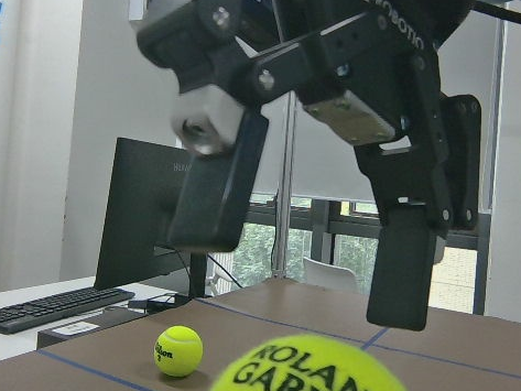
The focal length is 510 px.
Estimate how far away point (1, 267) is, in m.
2.51
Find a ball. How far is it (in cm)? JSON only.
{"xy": [177, 347], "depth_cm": 70.7}
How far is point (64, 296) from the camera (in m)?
1.42
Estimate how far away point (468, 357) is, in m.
0.91
